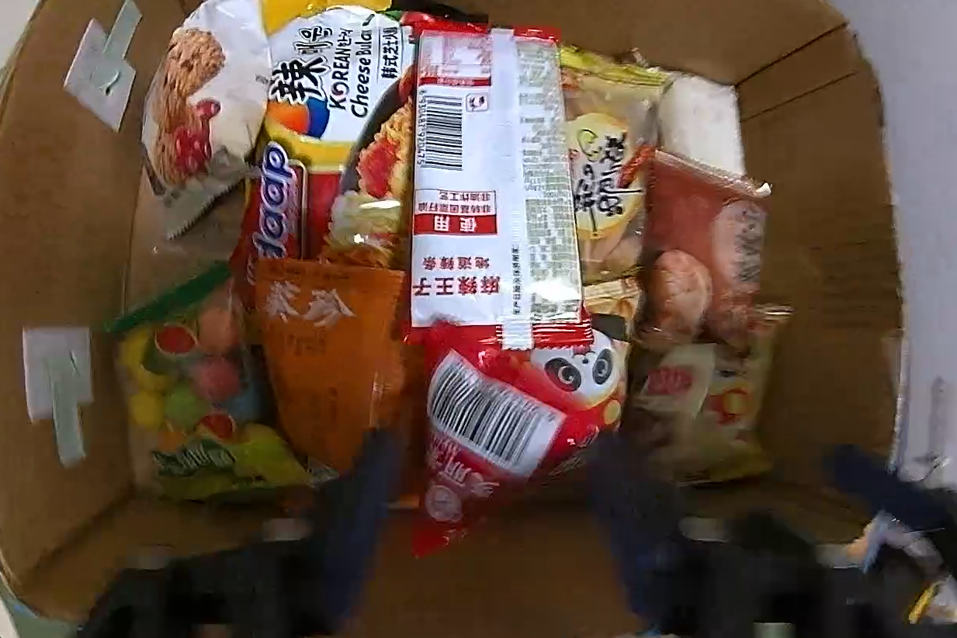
### Edge to edge, how wide is the red-and-white packet at <493, 264>, in inches?
2.1 inches

### Distance of the panda packet at <540, 400> relative to the red-and-white packet at <493, 264>, in inches?
1.9 inches

